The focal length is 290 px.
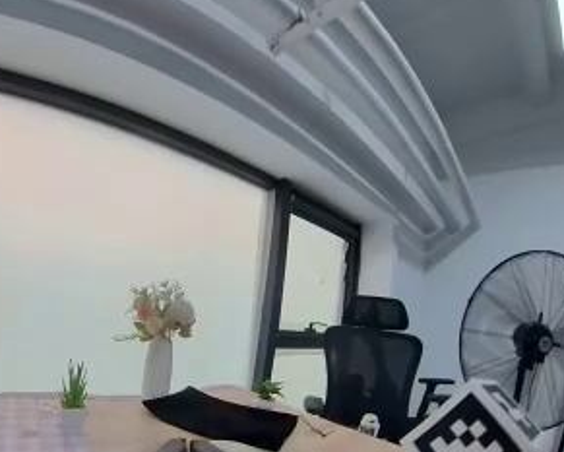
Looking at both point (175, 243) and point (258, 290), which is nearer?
point (175, 243)

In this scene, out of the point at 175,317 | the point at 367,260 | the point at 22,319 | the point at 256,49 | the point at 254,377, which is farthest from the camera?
the point at 367,260

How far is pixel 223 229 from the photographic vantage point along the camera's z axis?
1.480 meters

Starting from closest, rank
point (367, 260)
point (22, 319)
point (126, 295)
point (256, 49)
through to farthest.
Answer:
point (22, 319) → point (126, 295) → point (256, 49) → point (367, 260)

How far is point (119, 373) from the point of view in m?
0.937

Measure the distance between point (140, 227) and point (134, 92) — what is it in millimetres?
544

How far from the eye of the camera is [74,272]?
2.920 ft

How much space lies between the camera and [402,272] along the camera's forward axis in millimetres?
2442

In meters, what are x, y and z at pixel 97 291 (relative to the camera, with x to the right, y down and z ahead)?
(-0.694, 0.233, 0.943)

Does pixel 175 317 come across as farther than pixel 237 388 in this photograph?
No

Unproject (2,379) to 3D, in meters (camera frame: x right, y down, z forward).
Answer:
(-0.934, 0.496, 0.601)

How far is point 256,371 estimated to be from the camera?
143.5 cm

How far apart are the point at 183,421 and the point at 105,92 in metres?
1.175

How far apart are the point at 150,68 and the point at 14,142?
0.567 m

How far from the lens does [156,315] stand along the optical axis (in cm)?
59.3

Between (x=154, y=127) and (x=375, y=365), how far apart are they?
5.143 feet

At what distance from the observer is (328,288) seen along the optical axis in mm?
2083

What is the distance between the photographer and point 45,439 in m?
0.301

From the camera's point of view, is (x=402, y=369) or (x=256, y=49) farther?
(x=402, y=369)

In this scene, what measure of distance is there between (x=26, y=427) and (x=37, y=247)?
0.715 meters

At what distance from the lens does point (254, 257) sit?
161.6 centimetres

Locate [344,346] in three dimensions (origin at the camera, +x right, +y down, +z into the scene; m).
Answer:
(0.349, 0.610, 1.494)

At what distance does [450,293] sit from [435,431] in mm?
3029
